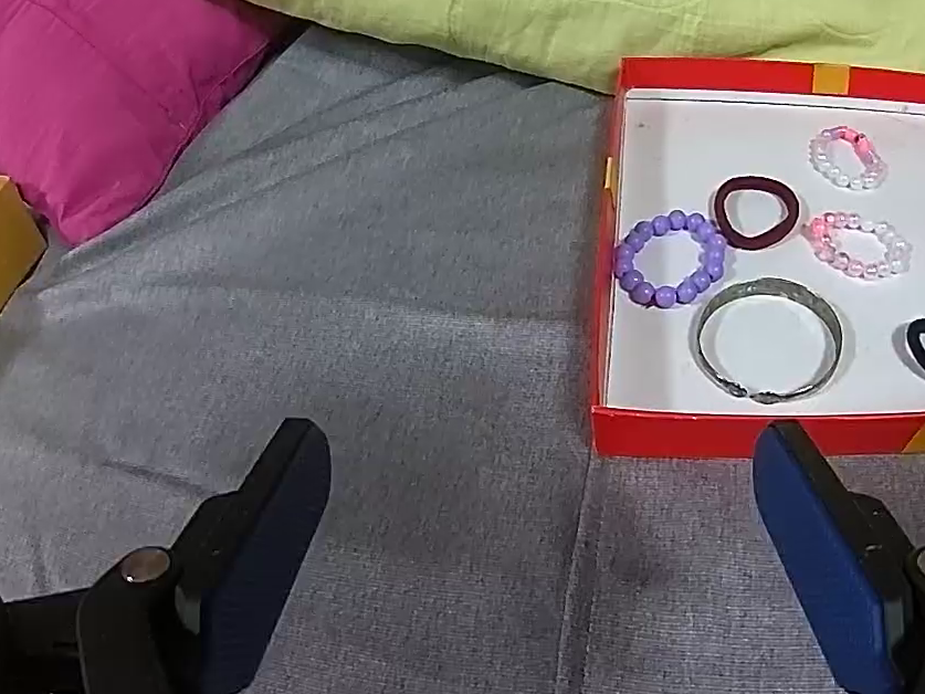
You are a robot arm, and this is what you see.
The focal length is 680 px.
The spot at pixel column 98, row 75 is 0.075 metres above the bed.
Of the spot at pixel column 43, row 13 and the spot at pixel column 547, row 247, the spot at pixel column 547, row 247 is lower.
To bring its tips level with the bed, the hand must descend 0.107 metres.
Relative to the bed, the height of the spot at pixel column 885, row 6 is 0.047 metres.
